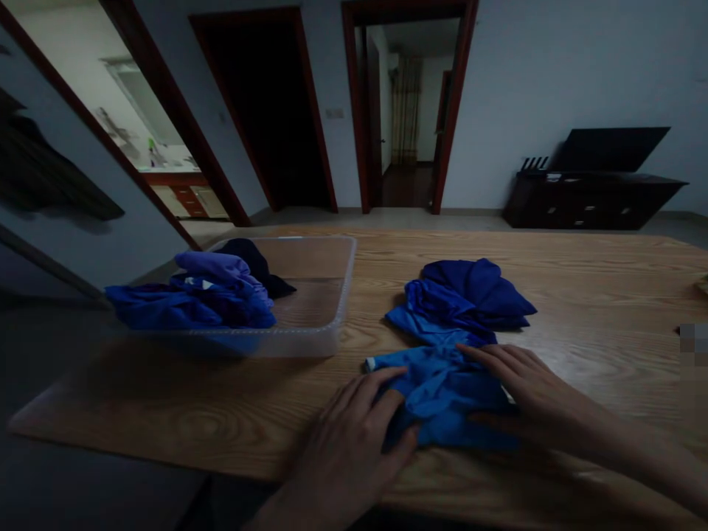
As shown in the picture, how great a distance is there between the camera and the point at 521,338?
0.369 metres

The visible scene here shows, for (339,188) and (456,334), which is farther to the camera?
(339,188)

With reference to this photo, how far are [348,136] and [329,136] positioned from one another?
0.203 m

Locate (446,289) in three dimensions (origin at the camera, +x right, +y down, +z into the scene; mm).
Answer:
(178, 61, 413)

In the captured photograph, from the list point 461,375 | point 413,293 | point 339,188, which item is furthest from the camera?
point 339,188

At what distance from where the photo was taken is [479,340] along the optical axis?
0.347m

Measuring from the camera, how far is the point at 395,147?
577.4 centimetres

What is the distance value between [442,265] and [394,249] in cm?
20.0

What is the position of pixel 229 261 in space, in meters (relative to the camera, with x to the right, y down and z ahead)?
(-0.190, -0.008, 0.376)

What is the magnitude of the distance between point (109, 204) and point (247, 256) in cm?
174.3

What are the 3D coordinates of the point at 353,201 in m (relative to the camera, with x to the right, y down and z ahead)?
(0.019, -1.004, 2.701)

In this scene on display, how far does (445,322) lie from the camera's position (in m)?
0.380

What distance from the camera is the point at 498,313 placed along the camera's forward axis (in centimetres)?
36.2

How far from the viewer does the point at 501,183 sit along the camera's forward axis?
6.955 feet

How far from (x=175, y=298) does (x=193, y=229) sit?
3562mm

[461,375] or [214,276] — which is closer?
[461,375]

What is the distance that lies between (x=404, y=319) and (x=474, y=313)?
12.5 centimetres

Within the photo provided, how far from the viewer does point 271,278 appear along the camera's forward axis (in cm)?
55.1

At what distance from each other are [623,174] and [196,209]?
15.016 ft

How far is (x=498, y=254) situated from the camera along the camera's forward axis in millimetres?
612

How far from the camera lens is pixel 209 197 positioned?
285.7 cm

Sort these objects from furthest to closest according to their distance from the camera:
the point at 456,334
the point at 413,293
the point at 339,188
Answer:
1. the point at 339,188
2. the point at 413,293
3. the point at 456,334
